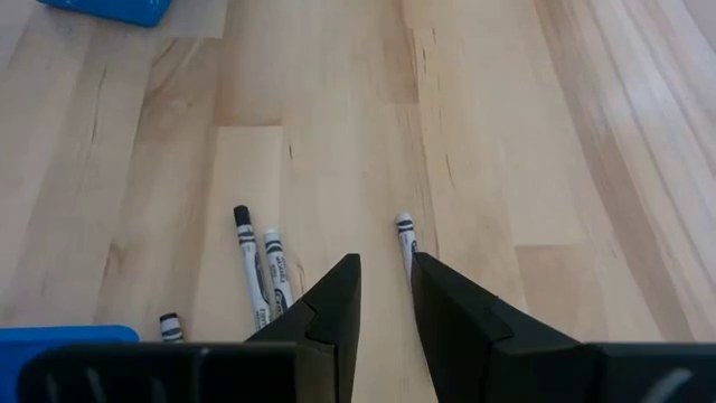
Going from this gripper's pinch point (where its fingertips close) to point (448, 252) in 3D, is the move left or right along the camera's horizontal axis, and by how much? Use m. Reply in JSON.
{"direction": "right", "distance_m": 0.043}

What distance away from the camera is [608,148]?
0.25 meters

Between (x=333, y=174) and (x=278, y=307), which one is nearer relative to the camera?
(x=278, y=307)

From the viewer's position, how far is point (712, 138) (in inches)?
10.12

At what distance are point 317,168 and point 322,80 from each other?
7.1 centimetres

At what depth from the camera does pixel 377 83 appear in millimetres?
256

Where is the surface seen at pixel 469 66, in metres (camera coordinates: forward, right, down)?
(0.269, 0.085, -0.101)

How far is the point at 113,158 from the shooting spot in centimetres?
21.9

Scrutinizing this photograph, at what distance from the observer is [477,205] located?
8.76 inches

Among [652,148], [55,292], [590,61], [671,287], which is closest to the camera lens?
[55,292]

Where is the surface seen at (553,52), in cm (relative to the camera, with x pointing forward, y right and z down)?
(28.1, 15.4, -11.8)

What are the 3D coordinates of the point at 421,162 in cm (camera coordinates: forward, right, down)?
(23.2, 4.2, -2.6)

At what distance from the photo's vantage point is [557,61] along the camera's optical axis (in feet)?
0.91

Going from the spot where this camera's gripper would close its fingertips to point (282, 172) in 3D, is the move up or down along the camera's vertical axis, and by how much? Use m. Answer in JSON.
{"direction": "up", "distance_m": 0.037}

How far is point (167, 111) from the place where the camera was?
0.23 meters

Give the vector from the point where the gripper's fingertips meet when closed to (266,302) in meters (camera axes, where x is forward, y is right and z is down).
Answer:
(0.078, -0.056, 0.033)

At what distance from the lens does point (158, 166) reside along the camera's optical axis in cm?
21.9

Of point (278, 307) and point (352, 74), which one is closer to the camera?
point (278, 307)

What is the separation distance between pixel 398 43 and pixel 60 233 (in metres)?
0.25

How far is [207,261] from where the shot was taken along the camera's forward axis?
0.20 meters

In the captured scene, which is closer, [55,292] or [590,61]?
[55,292]

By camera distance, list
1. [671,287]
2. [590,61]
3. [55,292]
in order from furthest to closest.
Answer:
[590,61], [671,287], [55,292]

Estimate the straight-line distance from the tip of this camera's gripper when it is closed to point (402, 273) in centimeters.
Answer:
9.6

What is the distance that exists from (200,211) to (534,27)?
28.8 centimetres

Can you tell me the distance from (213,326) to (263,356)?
0.556ft

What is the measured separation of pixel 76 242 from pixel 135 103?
0.313ft

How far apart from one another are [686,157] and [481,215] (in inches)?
6.30
